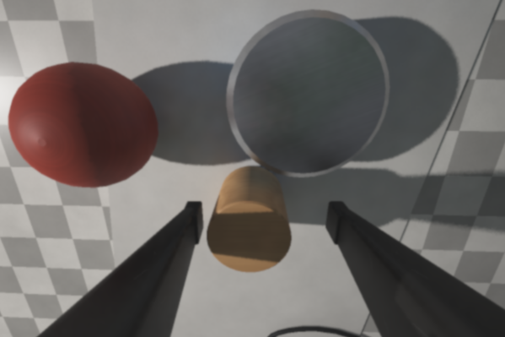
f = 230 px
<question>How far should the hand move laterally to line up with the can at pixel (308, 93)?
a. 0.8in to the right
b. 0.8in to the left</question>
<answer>a</answer>
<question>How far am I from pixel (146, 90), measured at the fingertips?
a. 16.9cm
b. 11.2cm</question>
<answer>b</answer>
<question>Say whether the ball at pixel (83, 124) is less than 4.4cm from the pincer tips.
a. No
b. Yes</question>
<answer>a</answer>
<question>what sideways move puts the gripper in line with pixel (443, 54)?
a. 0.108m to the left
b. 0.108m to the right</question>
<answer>b</answer>
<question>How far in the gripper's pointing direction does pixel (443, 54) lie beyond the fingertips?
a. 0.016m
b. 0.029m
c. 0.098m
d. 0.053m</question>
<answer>b</answer>
